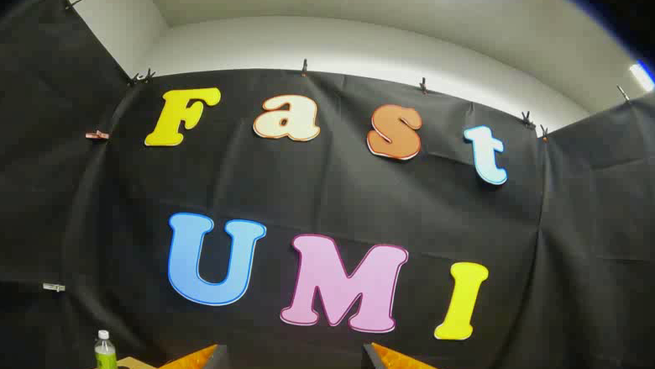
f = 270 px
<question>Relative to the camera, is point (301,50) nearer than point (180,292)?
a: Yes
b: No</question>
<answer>b: No</answer>
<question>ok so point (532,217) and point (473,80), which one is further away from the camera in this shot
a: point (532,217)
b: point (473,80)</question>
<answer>b: point (473,80)</answer>
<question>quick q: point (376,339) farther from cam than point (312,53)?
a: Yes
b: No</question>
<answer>b: No</answer>
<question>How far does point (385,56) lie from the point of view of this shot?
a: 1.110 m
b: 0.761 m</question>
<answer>a: 1.110 m</answer>
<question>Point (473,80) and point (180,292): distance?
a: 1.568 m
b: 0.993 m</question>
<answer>a: 1.568 m</answer>
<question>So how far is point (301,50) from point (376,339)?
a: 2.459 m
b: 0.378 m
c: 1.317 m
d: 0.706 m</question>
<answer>c: 1.317 m</answer>
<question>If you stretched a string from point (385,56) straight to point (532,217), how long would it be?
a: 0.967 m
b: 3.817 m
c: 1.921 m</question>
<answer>a: 0.967 m</answer>
